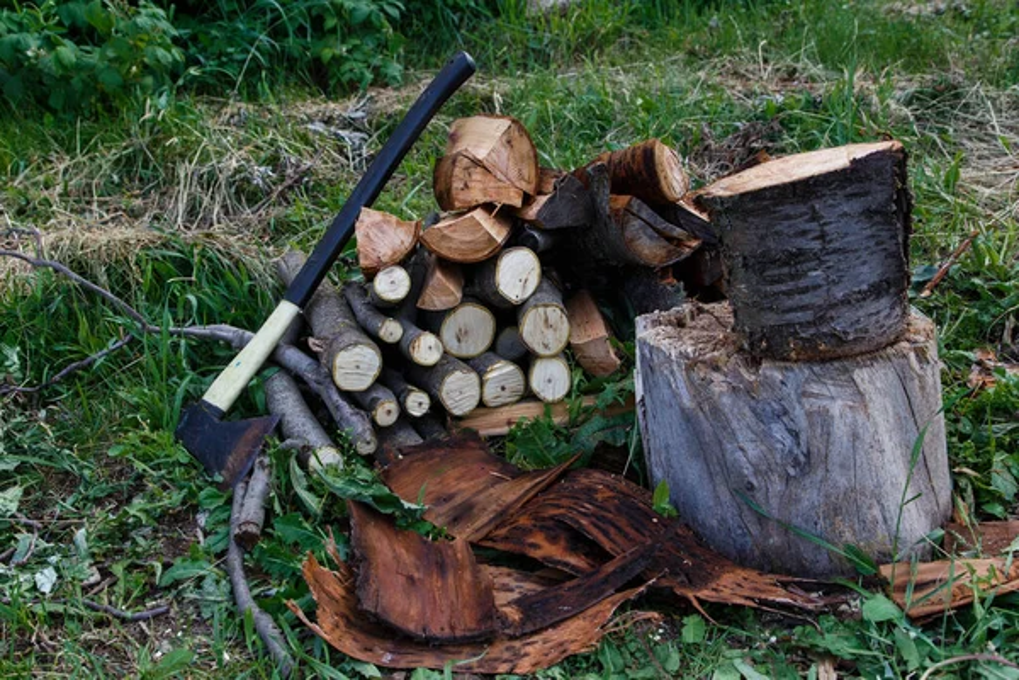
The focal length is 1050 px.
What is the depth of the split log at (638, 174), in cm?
342.6
